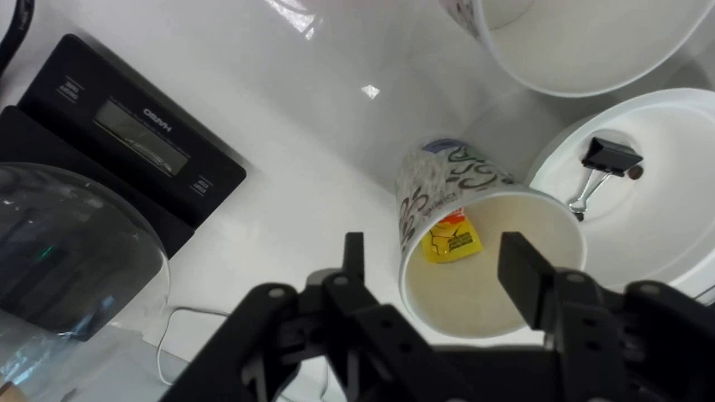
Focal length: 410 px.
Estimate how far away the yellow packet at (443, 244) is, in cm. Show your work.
Real size ≈ 3.3 cm
Edge pixels: (424, 256), (474, 228)
Apparent size = √((474 - 424)² + (256 - 228)²) = 57 px
Depth = focal length · real size / apparent size = 410 · 3.3 / 57 = 23.7 cm
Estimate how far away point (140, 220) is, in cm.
24.7
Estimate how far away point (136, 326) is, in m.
0.28
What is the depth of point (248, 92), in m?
0.25
